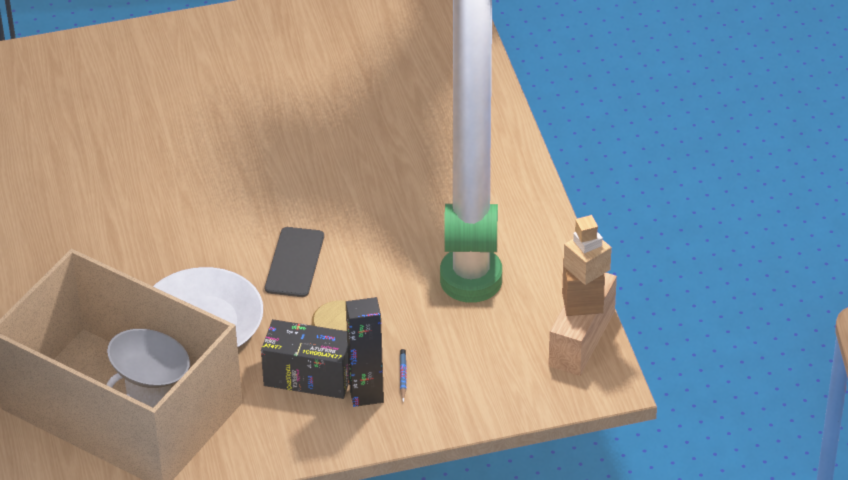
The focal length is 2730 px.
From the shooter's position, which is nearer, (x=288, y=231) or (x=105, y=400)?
(x=105, y=400)

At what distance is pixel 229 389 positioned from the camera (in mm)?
4033

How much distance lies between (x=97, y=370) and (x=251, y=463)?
30.4 cm

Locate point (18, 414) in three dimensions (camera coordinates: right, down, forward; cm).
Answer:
(-60.4, 26.0, 406.7)

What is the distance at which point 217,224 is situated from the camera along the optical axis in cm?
435.9

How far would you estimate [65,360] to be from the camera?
4.15 metres

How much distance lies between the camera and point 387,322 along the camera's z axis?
4.20 meters

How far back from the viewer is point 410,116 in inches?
178.53

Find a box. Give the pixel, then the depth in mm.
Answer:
(365, 351), 3998 mm

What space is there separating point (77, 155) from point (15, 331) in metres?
0.53

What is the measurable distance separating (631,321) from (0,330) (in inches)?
57.40

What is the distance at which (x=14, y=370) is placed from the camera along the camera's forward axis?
399.2 centimetres

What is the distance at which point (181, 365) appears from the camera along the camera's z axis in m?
4.00

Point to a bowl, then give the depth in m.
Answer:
(148, 358), 4.018 m

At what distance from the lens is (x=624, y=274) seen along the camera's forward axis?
5.13 meters

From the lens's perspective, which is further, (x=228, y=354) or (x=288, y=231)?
(x=288, y=231)

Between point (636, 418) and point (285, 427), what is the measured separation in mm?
524

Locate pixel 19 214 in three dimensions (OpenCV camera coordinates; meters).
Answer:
(-0.649, -0.041, 4.381)

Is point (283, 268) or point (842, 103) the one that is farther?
point (842, 103)
